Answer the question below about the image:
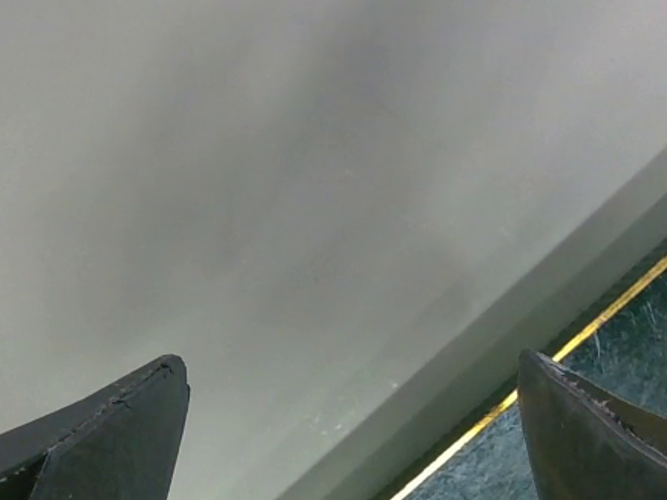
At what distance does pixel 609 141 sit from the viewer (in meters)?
0.167

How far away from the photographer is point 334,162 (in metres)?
0.165

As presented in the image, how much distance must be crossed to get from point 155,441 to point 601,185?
0.445ft

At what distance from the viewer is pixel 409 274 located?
0.562 feet

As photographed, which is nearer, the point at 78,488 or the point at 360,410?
the point at 78,488

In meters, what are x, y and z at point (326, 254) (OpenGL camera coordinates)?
(-0.002, -0.001, -0.169)

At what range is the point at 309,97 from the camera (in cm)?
16.2

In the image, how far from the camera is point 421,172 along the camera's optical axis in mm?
167

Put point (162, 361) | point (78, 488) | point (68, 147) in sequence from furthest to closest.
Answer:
1. point (68, 147)
2. point (162, 361)
3. point (78, 488)

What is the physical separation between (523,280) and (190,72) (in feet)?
0.357

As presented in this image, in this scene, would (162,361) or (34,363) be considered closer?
(162,361)

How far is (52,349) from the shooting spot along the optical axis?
0.561 feet

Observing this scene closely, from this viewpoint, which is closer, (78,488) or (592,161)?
(78,488)

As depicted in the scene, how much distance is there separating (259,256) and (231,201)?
0.056 feet

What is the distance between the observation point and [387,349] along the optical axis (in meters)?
0.175

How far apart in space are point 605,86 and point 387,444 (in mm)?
120

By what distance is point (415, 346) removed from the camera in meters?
0.175

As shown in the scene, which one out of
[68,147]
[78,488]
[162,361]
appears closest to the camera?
[78,488]

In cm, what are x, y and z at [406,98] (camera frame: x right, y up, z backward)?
(2.0, 4.0, -16.3)

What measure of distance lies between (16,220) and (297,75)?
0.086 meters

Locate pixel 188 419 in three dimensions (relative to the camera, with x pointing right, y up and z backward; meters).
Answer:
(-0.043, -0.051, -0.176)

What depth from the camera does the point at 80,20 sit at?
0.514 feet
